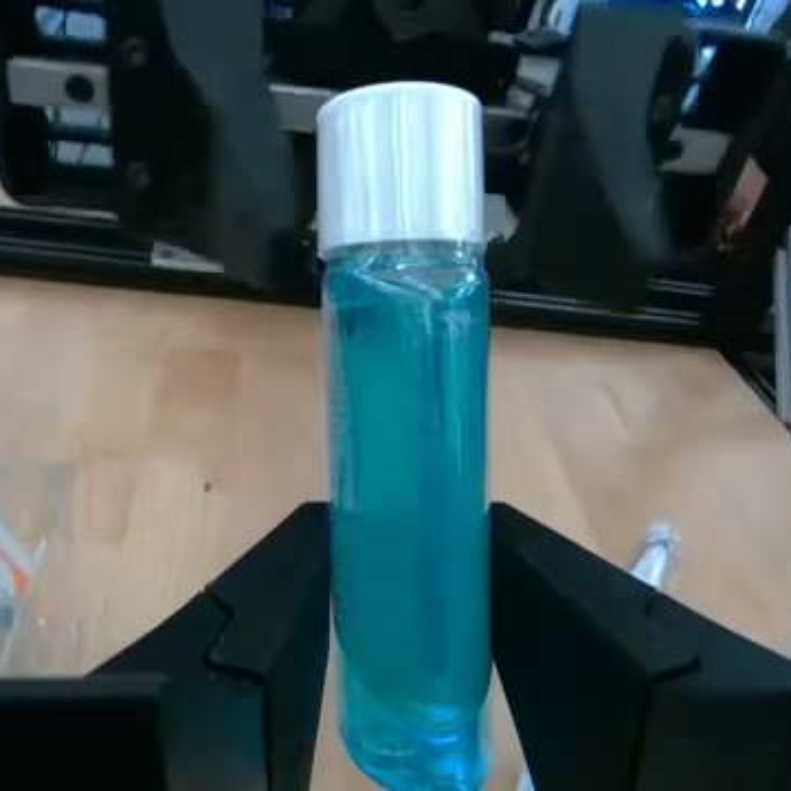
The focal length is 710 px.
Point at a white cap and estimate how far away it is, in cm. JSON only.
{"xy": [400, 154], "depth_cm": 8.7}
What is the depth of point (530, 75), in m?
0.163
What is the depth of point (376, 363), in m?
0.088
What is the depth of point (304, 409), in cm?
41.6
